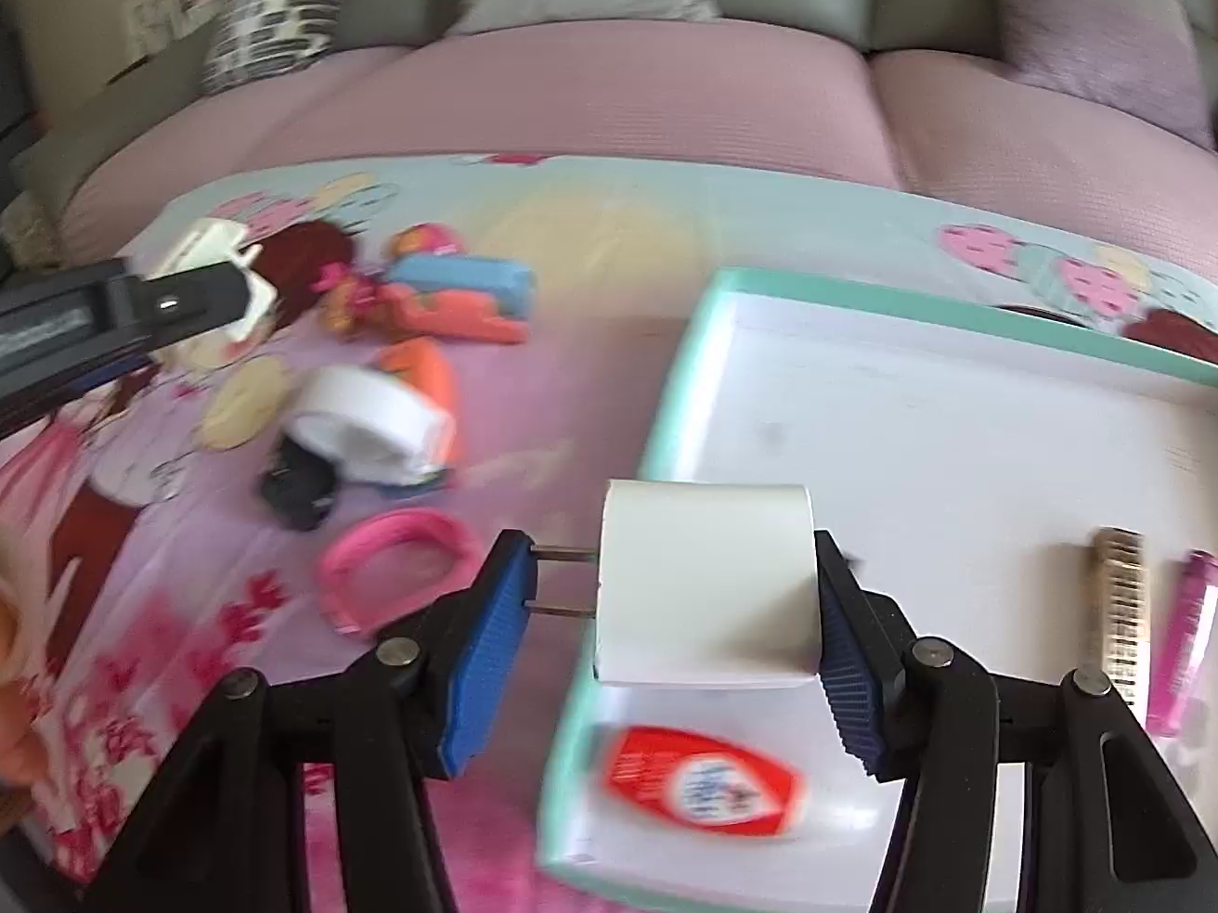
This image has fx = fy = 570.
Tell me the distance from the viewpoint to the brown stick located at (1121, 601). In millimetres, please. 140 mm
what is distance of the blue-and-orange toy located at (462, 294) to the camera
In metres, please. 0.244 m
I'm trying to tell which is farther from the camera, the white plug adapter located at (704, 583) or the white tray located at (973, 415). the white tray
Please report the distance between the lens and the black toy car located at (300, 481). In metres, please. 0.193 m
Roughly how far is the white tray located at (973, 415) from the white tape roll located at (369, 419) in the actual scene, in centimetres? 23.3 cm
